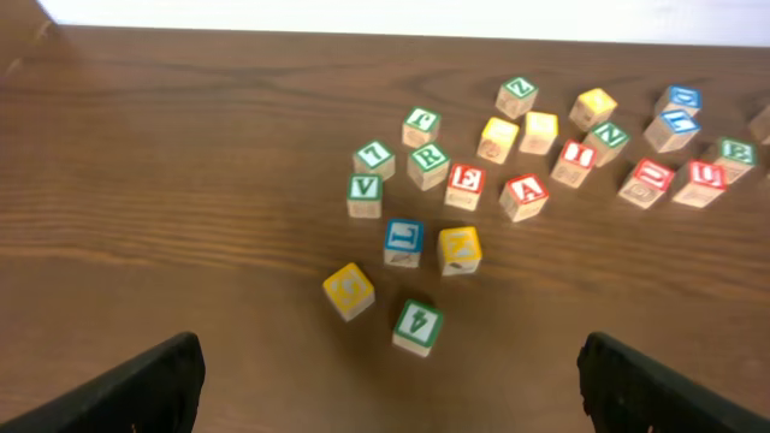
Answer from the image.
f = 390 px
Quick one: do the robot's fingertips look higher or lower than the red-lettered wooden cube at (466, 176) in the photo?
Lower.

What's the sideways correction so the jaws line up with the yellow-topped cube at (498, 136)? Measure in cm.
Right 11.0cm.

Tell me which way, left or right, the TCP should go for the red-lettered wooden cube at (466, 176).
Right.

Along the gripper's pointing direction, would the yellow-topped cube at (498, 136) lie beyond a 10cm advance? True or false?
True.

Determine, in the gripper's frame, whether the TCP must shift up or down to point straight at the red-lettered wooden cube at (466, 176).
Down.

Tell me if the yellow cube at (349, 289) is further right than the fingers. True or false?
False.

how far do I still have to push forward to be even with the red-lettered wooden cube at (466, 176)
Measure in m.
Roughly 0.273m.

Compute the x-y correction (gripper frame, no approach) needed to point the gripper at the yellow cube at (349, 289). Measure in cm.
Left 3.0cm, then down 11.5cm.

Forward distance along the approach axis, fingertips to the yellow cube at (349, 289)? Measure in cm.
Roughly 18.1cm.

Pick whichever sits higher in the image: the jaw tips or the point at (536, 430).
The jaw tips.

